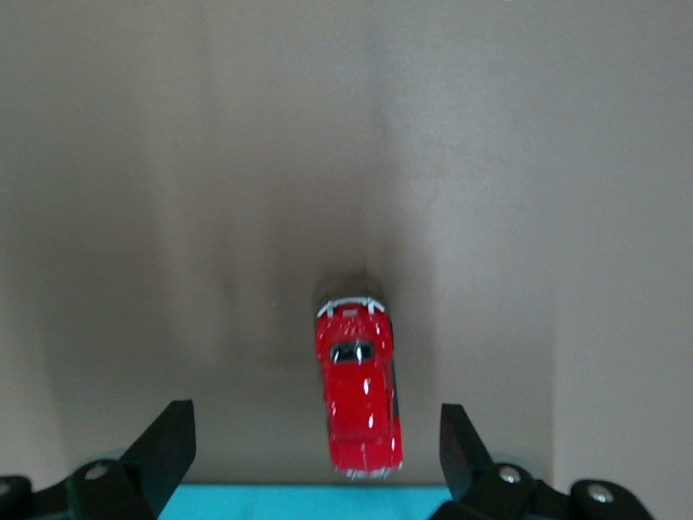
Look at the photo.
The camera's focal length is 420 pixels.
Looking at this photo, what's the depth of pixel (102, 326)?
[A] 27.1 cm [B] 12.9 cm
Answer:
A
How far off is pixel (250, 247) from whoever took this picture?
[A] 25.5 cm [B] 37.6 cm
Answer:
A
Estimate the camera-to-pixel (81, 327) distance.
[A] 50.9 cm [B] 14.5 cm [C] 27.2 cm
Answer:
C
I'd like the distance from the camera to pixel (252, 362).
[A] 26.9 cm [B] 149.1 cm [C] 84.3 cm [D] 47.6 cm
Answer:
A
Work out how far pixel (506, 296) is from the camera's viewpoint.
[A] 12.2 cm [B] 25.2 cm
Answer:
B
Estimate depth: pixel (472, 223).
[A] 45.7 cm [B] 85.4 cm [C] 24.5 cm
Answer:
C
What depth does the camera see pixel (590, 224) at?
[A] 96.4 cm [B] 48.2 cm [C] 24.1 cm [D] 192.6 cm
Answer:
C
